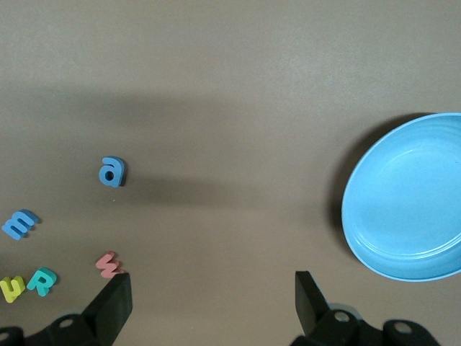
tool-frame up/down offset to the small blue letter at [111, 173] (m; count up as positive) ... 0.04
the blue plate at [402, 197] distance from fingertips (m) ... 0.27
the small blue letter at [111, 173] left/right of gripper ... left
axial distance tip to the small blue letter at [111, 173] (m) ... 0.16
